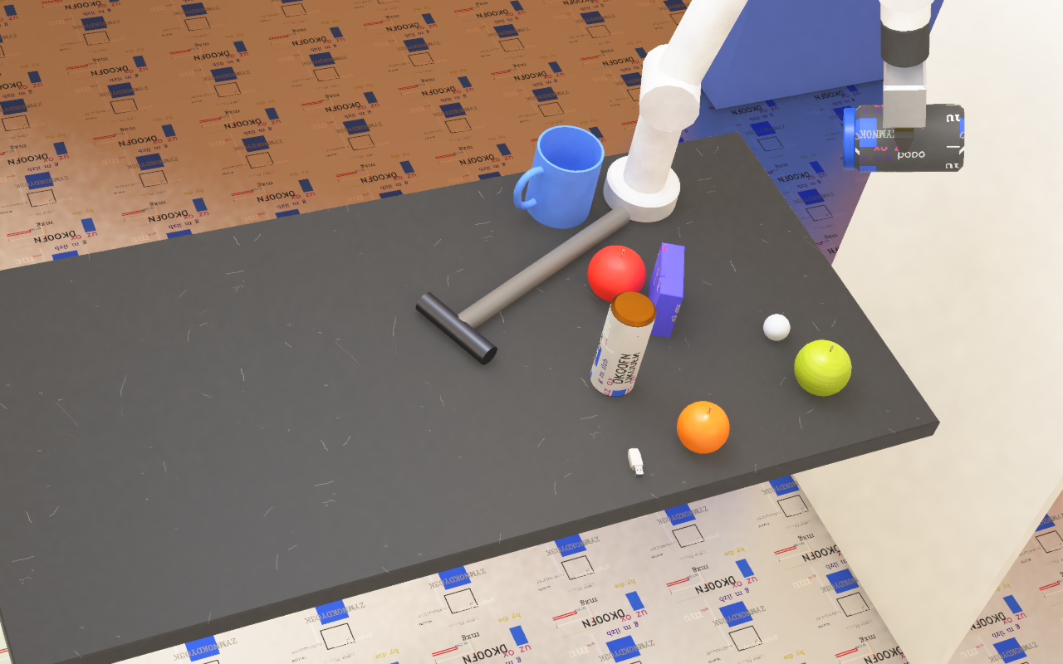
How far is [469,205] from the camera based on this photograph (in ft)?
7.230

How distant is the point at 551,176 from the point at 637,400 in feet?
1.018

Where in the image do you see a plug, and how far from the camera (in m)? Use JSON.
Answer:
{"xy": [635, 461], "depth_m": 1.961}

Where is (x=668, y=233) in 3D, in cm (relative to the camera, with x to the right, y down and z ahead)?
(17.6, -12.7, 222.8)

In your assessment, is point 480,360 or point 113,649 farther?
point 480,360

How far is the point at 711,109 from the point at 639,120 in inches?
59.30

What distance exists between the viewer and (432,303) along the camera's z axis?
2.049 m

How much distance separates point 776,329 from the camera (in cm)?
211.1

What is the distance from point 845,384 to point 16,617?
975 mm

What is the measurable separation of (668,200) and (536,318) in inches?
10.26

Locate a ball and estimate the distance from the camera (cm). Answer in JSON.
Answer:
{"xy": [776, 327], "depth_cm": 211.1}

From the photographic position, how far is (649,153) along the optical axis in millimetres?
2168

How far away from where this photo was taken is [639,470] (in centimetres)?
195.6

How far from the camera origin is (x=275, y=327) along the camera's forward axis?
2020mm

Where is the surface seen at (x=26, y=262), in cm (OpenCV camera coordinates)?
(-89.2, -12.2, 305.3)

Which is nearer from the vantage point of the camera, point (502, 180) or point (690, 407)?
point (690, 407)

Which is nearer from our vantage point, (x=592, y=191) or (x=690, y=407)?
(x=690, y=407)

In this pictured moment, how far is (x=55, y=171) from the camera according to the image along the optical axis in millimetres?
3209

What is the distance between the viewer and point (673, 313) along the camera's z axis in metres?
2.075
